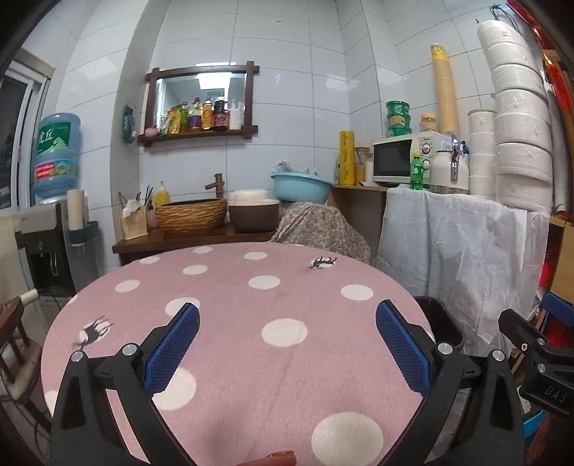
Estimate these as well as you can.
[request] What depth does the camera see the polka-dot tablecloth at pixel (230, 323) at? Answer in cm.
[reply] Approx. 33.0 centimetres.
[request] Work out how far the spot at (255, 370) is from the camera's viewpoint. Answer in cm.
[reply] Approx. 23.3 centimetres.
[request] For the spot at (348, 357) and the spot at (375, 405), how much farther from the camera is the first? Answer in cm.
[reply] Approx. 8.1 centimetres.
